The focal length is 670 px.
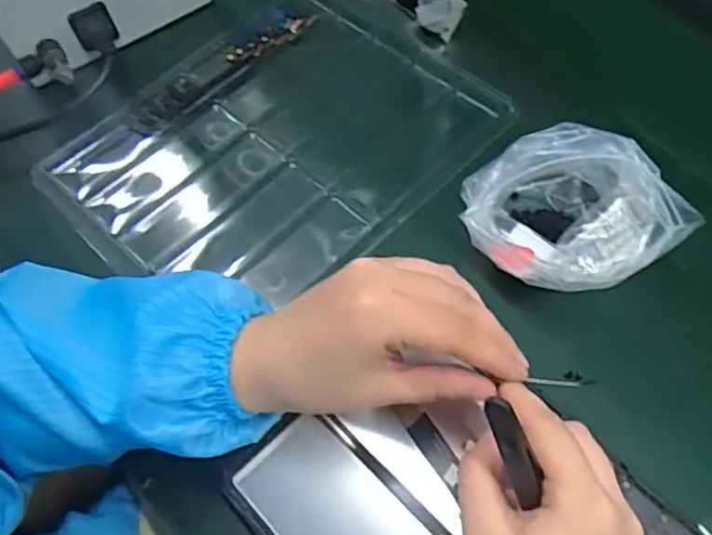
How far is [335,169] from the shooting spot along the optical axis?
48.4 cm

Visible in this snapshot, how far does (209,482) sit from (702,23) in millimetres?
462

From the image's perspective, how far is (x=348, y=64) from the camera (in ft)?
1.698

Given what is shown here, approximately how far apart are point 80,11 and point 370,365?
0.380 m

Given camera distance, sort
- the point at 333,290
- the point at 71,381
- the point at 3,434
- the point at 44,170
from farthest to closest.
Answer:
the point at 44,170, the point at 3,434, the point at 71,381, the point at 333,290

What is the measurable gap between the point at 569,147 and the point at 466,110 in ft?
0.393

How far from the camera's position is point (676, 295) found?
440 mm

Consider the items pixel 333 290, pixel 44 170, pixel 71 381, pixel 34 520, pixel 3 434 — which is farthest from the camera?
pixel 34 520

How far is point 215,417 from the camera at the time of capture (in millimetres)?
316

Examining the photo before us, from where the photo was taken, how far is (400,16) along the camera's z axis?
1.775 ft

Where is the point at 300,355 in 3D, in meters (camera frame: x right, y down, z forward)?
(-0.024, 0.038, 0.292)

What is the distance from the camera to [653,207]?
0.375 m

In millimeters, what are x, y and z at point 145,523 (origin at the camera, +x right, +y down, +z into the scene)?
(-174, 211, 551)

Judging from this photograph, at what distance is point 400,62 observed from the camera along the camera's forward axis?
510 millimetres

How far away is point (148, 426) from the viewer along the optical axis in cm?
30.7

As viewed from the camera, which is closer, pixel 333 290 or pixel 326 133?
pixel 333 290

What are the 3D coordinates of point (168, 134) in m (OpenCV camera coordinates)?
(-0.138, -0.098, 0.499)

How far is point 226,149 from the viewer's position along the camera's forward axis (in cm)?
48.9

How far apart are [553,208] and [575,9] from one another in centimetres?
16.9

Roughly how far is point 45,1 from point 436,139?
29.8 cm

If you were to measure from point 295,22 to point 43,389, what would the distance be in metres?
0.340

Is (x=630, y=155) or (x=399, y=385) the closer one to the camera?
(x=399, y=385)

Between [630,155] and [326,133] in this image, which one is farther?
[326,133]
